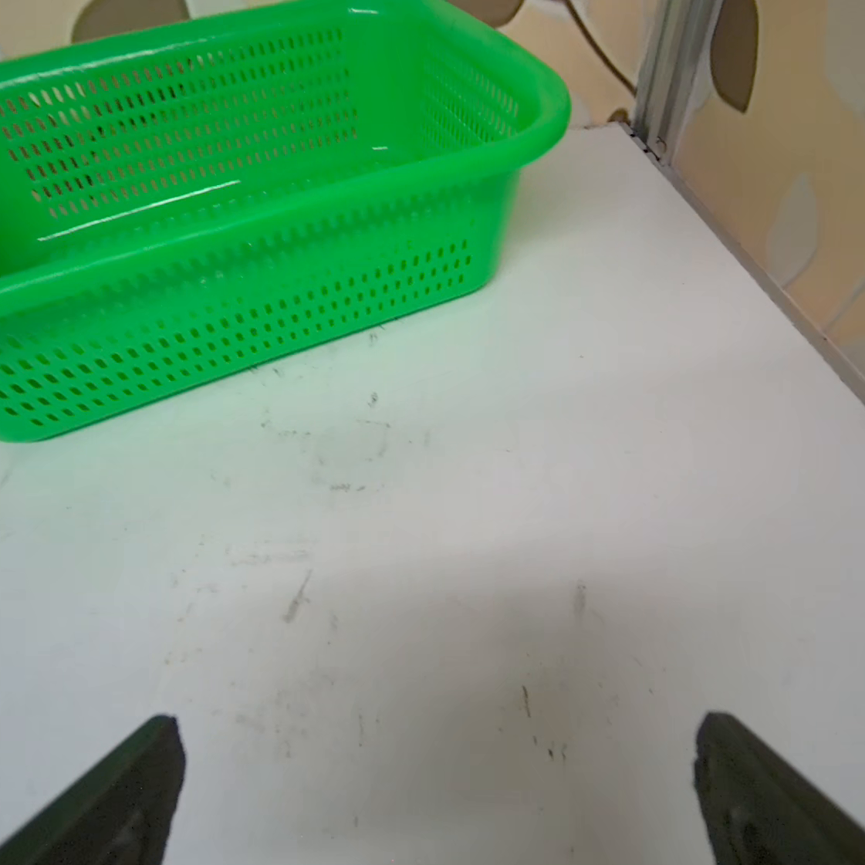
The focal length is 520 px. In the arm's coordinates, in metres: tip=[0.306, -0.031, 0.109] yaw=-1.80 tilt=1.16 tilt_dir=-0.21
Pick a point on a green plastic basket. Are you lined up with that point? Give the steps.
Green plastic basket: pixel (83, 226)
Where the gripper would land if lowered straight down: (444, 819)
Offset right in the image ≈ -0.258 m
Offset up in the image ≈ 0.341 m
Image right, in the arm's axes = (cos(yaw), sin(yaw)) = (cos(-1.80), sin(-1.80)) = (-0.227, -0.974)
Image up, in the arm's axes = (-sin(yaw), cos(yaw)) = (0.974, -0.227)
Move = offset right × image right + offset up × image up = -0.258 × (-0.227, -0.974) + 0.341 × (0.974, -0.227) = (0.391, 0.174) m
Target = tip + move = (0.306, -0.031) + (0.391, 0.174) = (0.697, 0.143) m
Length of the move = √(0.391² + 0.174²) = 0.428 m
Lined up (within 0.02 m)? 0.428 ≥ 0.02, so no
